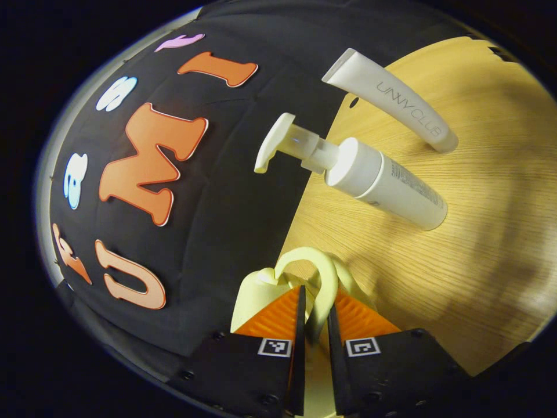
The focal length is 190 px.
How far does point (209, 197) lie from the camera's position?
1.918 ft

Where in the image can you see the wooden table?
(499, 209)

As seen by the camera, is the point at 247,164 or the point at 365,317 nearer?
the point at 365,317

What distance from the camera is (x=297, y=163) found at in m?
0.663

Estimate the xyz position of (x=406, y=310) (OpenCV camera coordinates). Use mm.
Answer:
(138, 133, 142)

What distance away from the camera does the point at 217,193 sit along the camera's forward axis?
59.0cm

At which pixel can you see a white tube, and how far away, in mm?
[400, 101], 120 mm

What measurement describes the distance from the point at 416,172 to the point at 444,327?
0.750ft

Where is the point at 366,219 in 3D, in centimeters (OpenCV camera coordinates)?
(14.7, 1.9, 28.5)

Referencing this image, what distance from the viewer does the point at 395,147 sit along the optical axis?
0.260 metres

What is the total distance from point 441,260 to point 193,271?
689mm

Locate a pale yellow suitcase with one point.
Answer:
(252, 290)

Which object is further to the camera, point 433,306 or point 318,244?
point 318,244

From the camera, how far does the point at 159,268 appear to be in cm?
54.3

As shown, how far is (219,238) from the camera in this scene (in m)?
0.610

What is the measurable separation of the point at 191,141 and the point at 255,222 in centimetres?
38.9

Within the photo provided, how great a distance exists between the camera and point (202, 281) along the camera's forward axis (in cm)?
59.9

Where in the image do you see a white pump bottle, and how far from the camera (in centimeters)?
(385,184), 12.5 centimeters

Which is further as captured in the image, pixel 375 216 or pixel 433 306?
pixel 375 216

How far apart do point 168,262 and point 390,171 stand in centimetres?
69.3

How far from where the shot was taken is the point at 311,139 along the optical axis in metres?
0.125
